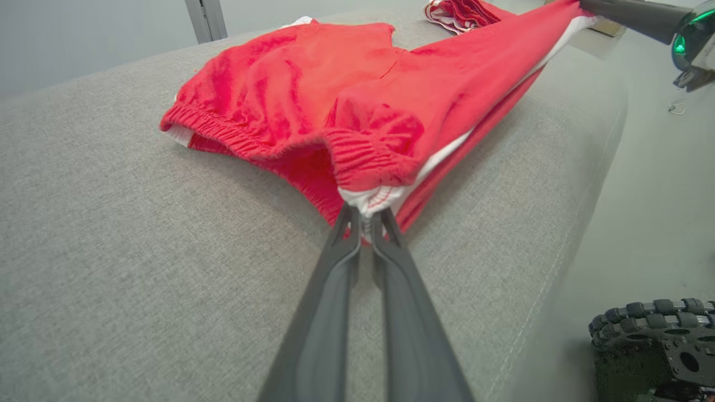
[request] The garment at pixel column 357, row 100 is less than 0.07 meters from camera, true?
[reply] No.
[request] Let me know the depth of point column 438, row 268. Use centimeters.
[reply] About 17.1 centimeters.
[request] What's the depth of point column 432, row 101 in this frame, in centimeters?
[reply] About 16.5 centimeters.
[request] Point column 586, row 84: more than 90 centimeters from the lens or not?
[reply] No.
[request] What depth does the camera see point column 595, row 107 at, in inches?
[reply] About 13.5 inches.
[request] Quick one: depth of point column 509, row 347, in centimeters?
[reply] About 16.0 centimeters.
